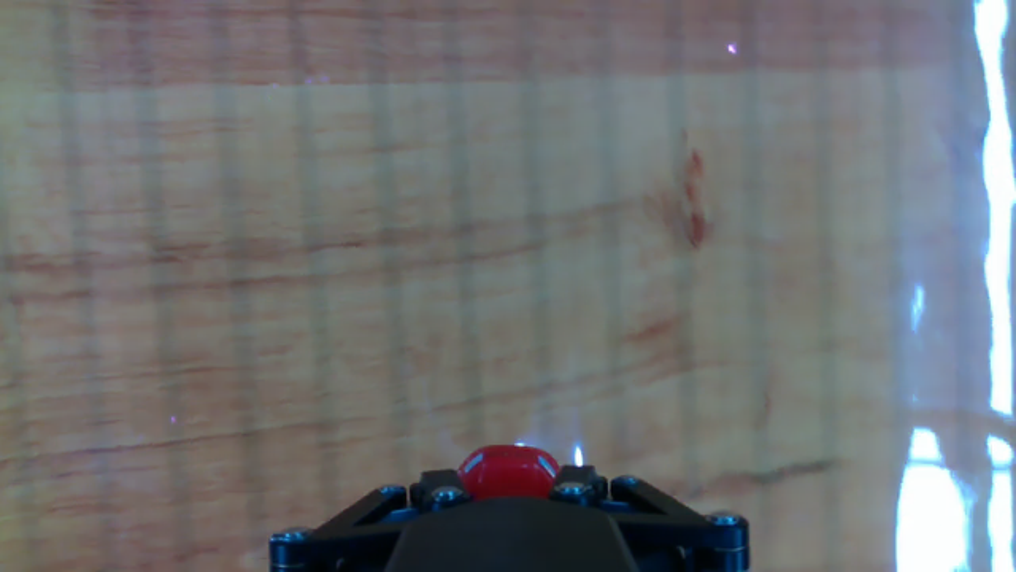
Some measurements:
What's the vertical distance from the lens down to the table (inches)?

15.6 inches.

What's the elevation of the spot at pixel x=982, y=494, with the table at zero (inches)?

0.0 inches.

